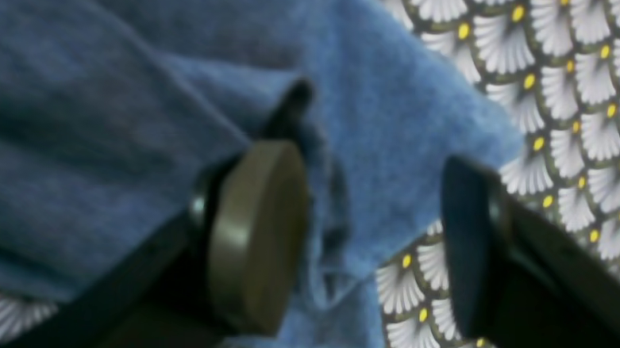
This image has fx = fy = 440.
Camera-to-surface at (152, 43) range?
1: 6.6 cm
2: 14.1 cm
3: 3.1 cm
2
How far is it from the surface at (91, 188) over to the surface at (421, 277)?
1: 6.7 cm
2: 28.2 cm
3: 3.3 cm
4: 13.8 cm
4
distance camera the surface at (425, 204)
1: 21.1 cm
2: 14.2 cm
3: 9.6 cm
2
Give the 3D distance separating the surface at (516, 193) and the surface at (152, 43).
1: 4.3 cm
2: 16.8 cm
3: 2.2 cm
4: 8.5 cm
2
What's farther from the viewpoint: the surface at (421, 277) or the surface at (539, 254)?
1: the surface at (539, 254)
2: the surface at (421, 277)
2
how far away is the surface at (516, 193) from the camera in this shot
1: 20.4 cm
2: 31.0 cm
1
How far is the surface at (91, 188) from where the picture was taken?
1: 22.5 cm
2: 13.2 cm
2
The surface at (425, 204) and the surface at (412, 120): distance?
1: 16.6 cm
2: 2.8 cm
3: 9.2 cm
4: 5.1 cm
2
